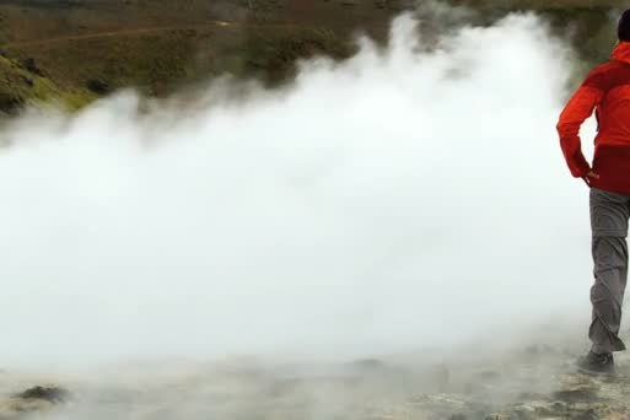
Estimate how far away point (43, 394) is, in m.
5.719
